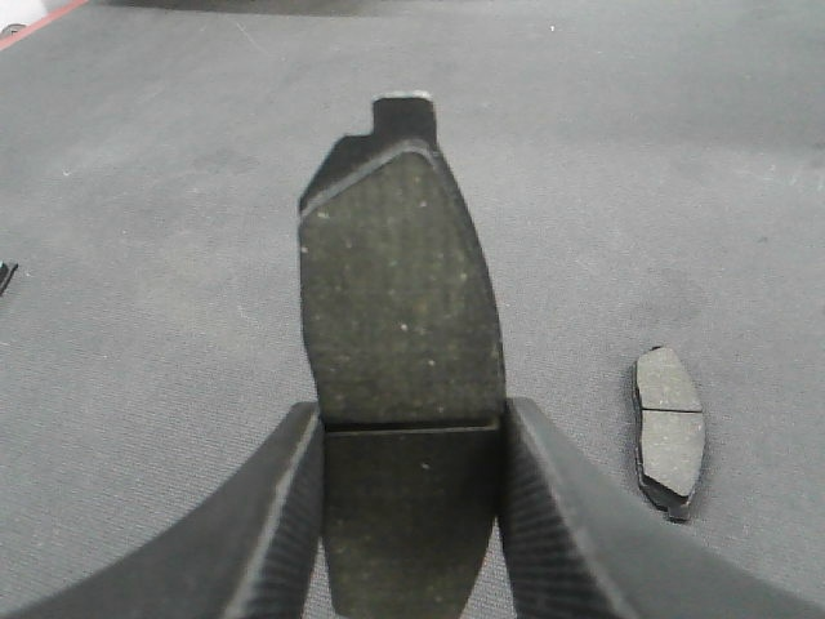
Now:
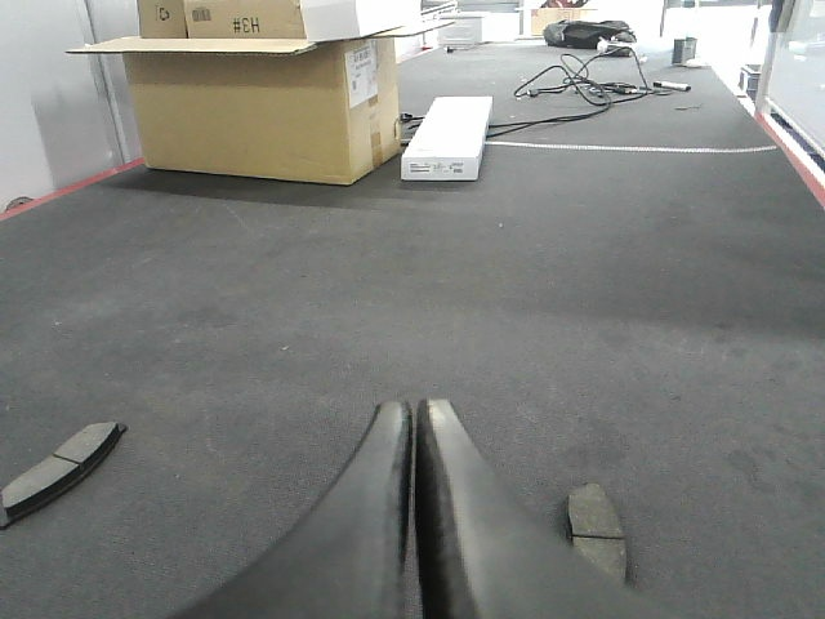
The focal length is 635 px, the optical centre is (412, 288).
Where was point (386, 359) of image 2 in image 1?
hidden
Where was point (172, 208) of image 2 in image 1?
[174, 27]
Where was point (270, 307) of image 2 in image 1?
[292, 146]
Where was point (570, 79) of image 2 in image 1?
out of view
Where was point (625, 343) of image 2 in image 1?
[703, 173]
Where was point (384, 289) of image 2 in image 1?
hidden
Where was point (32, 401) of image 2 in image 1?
[52, 265]
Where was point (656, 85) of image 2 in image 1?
out of view
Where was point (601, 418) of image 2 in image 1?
[673, 267]
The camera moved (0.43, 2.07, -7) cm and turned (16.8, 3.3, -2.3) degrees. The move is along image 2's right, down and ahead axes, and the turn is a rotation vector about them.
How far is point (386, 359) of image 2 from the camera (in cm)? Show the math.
Same point in image 1: hidden, so can't triangulate
Depth by eye ≈ 62.6 cm
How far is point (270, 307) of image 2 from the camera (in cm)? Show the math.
Same point in image 1: (292, 146)
Lens distortion: small
Without the rotation = (292, 146) rotated by (-16.8, -3.3, 2.3) degrees = (259, 329)
Disparity in y = 329 − 307 = 22 px
Pixels from centre = 329 − 288 = 41 px
Depth = (focal length × move down − pixels from centre × move ahead) ÷ disparity = (635 × 2.07 − 41 × (-7)) ÷ 22 = (1314.45 − (-287)) ÷ 22 = 1601.45 ÷ 22 = 72.8 cm
